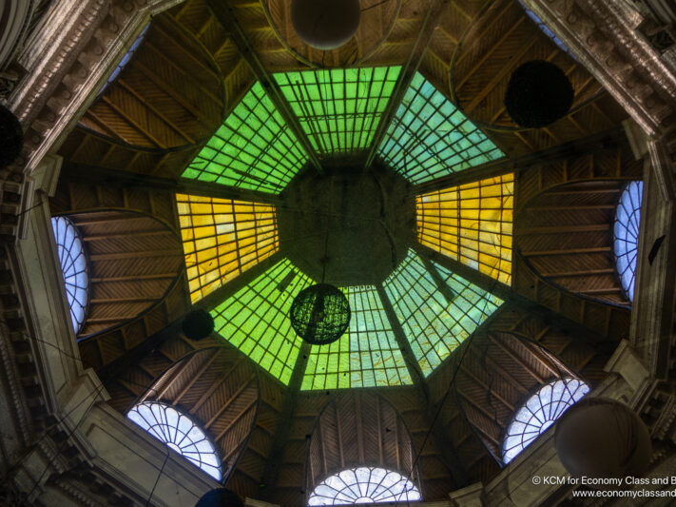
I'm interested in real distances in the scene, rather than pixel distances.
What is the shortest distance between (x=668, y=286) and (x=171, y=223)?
14459 millimetres

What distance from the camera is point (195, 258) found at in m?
18.8

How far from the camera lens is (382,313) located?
21492mm

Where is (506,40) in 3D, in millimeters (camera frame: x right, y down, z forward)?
(4676, -5915, 14428)

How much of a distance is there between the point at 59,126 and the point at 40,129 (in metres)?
0.47

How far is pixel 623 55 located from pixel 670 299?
18.5 ft

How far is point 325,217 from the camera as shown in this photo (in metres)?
21.6

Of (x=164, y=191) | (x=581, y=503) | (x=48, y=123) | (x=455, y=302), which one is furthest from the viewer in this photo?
(x=455, y=302)

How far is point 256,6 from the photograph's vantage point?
1364 cm

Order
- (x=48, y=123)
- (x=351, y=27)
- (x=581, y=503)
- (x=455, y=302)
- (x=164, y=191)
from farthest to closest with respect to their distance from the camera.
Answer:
(x=455, y=302) > (x=164, y=191) > (x=581, y=503) > (x=48, y=123) > (x=351, y=27)

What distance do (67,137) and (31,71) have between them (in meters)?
4.38

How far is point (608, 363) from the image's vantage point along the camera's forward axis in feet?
49.1

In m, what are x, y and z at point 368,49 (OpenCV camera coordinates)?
(0.83, -5.53, 14.22)

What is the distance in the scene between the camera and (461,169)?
18739 mm

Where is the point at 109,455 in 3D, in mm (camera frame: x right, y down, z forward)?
(-6342, 5607, 14724)

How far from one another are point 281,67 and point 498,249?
970 cm

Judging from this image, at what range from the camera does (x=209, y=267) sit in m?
19.3

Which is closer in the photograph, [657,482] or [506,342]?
[657,482]

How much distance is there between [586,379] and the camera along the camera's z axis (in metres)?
16.1

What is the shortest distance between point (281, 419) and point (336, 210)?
8.41m

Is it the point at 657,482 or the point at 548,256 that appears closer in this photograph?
the point at 657,482

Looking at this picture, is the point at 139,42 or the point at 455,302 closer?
the point at 139,42

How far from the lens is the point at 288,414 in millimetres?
19504
